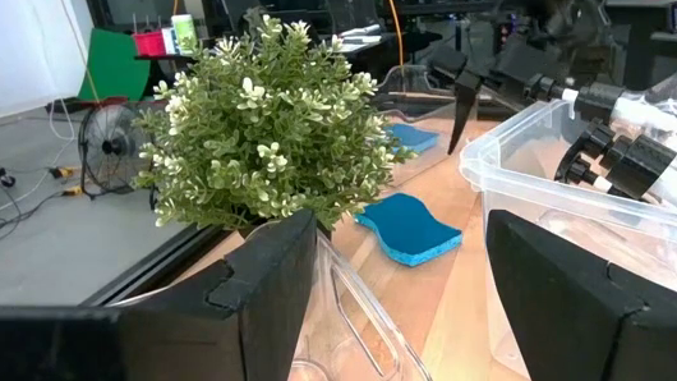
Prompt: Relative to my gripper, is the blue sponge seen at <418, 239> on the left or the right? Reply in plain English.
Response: With respect to the fingers, the blue sponge seen at <418, 239> is located on the right.

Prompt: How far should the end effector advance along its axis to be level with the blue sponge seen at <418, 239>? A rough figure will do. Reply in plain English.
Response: Measured along the approach axis, the fingertips are short of the blue sponge seen at <418, 239> by 26 centimeters.

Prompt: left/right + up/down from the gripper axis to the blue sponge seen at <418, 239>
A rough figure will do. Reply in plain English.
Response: In the gripper frame, pointing the fingers straight at the blue sponge seen at <418, 239> calls for a shift of 4 centimeters right and 16 centimeters down.

